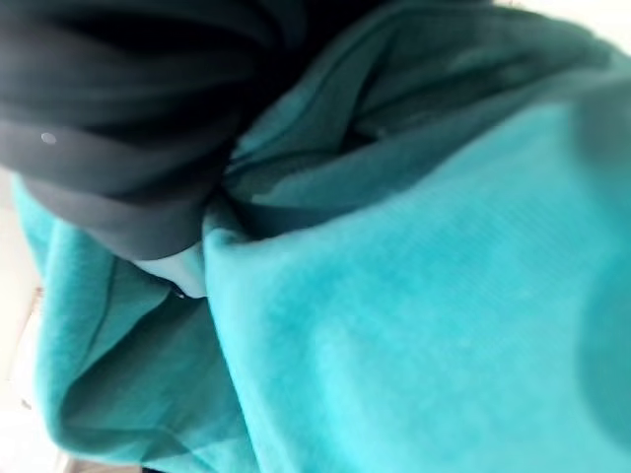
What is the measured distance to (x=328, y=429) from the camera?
0.064 meters

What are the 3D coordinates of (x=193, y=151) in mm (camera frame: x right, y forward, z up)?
(-24, 64, 21)

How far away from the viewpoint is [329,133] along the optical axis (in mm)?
72

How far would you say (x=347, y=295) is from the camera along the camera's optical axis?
0.061m

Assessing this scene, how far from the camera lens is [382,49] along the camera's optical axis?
0.068 meters

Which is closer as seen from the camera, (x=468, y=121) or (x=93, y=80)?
(x=93, y=80)

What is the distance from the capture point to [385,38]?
0.220 feet

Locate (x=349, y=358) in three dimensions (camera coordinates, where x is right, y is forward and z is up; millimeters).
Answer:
(9, 61, -22)

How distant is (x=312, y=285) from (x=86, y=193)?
54 mm

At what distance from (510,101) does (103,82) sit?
0.096 m

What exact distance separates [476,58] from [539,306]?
6.1cm

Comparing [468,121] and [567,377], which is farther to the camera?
[468,121]

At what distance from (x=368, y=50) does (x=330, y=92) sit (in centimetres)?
1.3

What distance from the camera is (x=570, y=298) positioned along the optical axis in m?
0.049

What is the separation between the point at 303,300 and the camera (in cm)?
6.4

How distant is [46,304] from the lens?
0.076 m

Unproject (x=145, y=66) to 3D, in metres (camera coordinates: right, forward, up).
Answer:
(-0.027, 0.050, 0.030)

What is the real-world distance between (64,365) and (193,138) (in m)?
0.070

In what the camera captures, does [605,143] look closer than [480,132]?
Yes

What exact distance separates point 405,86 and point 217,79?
0.044 meters

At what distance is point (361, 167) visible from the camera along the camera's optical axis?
6.3cm
